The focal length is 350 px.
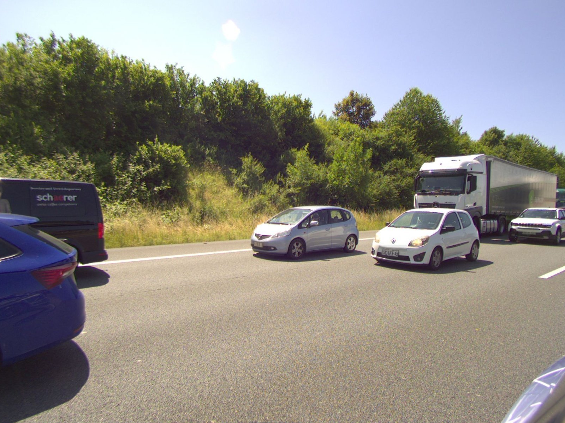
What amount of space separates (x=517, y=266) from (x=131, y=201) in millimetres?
15689

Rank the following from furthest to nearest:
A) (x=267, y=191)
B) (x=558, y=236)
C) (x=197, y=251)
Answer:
(x=267, y=191), (x=558, y=236), (x=197, y=251)

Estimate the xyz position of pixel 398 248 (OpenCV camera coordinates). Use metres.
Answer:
(2.84, 0.87, 8.79)

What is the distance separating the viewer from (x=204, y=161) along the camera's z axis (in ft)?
81.5

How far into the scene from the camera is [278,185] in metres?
23.5

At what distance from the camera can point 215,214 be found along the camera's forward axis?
60.5 ft

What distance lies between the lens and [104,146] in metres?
21.0

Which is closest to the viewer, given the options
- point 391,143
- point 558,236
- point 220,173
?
point 558,236

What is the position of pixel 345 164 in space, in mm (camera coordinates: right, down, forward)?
(4755, -3422, 26818)

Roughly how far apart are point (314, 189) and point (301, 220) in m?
17.7

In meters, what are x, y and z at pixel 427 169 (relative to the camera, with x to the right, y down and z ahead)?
(7.08, -2.00, 17.60)

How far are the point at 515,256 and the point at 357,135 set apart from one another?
24.1 m

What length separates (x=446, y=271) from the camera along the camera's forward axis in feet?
27.4

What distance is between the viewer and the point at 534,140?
71669 mm

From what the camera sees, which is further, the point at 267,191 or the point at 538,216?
the point at 267,191

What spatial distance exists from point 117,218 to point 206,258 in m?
7.02

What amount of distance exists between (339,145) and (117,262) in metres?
26.6

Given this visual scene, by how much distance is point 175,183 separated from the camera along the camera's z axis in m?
20.7

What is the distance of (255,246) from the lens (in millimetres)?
10323

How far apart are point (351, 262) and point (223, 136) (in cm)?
2041

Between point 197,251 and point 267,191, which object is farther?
point 267,191

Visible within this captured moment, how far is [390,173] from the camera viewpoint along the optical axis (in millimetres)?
33875

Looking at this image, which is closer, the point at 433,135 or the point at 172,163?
the point at 172,163
